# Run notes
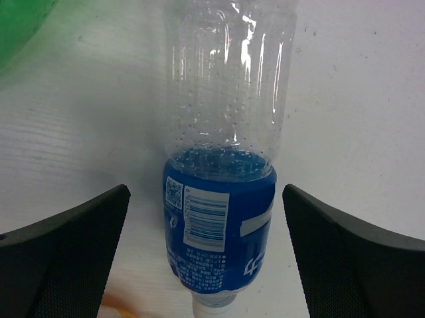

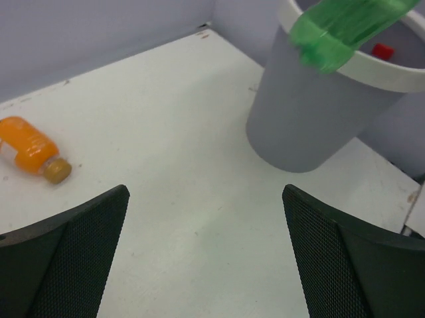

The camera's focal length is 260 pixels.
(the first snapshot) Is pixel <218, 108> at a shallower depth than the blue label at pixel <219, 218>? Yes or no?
No.
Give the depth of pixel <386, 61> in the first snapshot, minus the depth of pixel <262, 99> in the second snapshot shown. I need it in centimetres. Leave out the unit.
-26.7
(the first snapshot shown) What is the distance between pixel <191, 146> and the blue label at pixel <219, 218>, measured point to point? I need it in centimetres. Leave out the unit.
6.4
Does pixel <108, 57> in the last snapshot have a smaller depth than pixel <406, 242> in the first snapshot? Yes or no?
No.
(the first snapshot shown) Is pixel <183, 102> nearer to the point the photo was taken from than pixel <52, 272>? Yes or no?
No.
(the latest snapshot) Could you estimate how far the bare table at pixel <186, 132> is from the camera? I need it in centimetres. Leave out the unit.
53.5
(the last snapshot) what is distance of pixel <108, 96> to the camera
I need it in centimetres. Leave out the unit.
54.5
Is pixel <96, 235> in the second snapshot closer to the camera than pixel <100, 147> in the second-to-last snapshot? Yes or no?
Yes.
